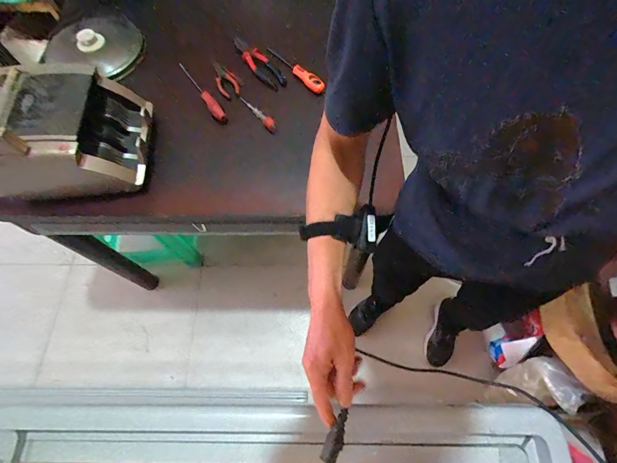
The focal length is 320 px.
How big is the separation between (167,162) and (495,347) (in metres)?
1.287

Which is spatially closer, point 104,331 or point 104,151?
point 104,151

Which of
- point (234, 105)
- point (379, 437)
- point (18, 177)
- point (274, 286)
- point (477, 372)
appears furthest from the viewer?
point (274, 286)

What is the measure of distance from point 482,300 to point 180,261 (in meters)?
1.183

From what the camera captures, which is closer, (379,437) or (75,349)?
(379,437)

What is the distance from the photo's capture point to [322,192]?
0.443 metres

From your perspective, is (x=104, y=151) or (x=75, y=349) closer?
(x=104, y=151)

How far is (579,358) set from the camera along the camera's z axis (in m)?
0.802

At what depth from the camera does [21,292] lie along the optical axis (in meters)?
1.317

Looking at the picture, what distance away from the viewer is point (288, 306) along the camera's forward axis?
1.398 meters

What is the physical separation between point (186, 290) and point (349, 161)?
1.124 m

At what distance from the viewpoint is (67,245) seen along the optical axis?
1.012 m

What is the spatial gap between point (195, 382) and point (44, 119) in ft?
3.181

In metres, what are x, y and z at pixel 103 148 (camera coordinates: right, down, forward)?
(-0.426, -0.171, 0.671)

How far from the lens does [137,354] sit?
1.223 metres

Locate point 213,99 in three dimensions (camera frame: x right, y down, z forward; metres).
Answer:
(-0.233, -0.323, 0.794)

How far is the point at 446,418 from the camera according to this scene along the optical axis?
20.44 inches

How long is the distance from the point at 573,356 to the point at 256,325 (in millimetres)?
1031

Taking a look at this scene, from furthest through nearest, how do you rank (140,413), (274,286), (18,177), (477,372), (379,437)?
(274,286)
(477,372)
(140,413)
(18,177)
(379,437)

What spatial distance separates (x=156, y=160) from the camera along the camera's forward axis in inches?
28.59

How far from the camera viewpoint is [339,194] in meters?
0.450

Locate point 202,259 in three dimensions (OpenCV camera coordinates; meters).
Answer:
(-0.452, 0.122, 1.388)

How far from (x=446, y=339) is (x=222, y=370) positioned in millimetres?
849
